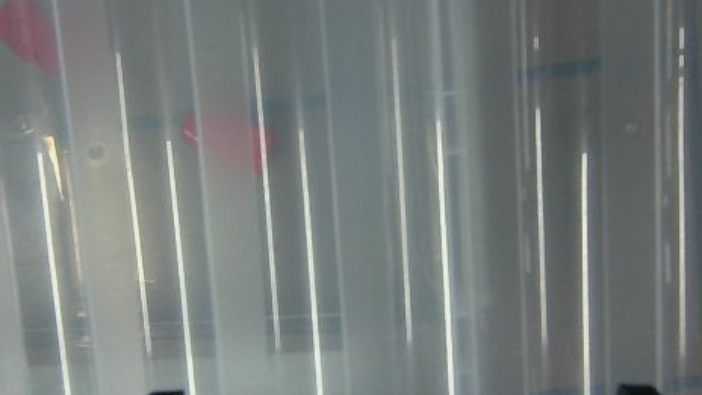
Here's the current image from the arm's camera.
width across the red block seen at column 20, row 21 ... 0.9 inches.
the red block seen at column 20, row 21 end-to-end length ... 1.4 inches.
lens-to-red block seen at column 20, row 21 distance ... 12.9 inches.
